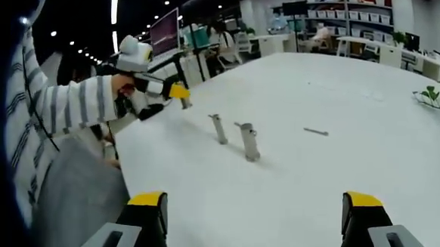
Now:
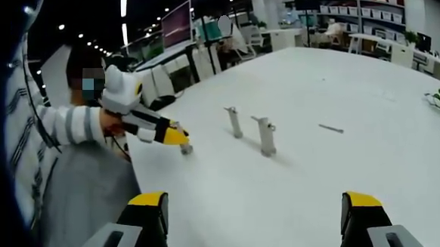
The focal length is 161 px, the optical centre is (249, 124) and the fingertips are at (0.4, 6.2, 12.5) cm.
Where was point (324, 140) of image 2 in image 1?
[311, 144]
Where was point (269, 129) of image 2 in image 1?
[251, 134]
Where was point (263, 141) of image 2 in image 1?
[246, 147]
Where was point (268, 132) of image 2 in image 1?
[250, 137]
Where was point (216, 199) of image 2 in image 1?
[202, 204]
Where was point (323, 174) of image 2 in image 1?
[309, 176]
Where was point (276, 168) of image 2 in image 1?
[262, 172]
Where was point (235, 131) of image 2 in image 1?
[220, 137]
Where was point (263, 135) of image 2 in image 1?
[246, 141]
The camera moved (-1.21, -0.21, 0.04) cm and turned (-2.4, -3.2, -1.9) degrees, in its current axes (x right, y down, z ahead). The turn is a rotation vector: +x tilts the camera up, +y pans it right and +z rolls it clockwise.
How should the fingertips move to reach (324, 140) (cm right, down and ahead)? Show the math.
Match in image 1: (311, 144)
Lens distortion: small
Without the rotation = (311, 144) rotated by (2.4, 3.2, 1.9) degrees = (321, 140)
Parallax in x = 321 - 324 = -3 px, too small to triangulate
Depth ≈ 26.7 cm
Right of the camera ≈ 13.4 cm
Down from the camera ≈ 3.0 cm
From the fingertips = (right, down, depth) - fingertips = (13.4, 3.0, 26.7) - (0.4, 6.2, 12.5) = (13.0, -3.2, 14.2) cm
Between the fingers? no
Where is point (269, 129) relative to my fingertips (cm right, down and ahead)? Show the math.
Match in image 1: (251, 134)
Lens distortion: small
Without the rotation = (251, 134) rotated by (2.4, 3.2, 1.9) degrees = (260, 127)
Parallax in x = 260 - 269 = -9 px, too small to triangulate
Depth ≈ 23.3 cm
Right of the camera = (x - centre x) · depth / focal length = (269 - 249) · 23.3 / 161 = 2.9 cm
Down from the camera = (y - centre y) · depth / focal length = (129 - 124) · 23.3 / 161 = 0.7 cm
From the fingertips = (right, down, depth) - fingertips = (2.9, 0.7, 23.3) - (0.4, 6.2, 12.5) = (2.5, -5.5, 10.8) cm
Between the fingers? no
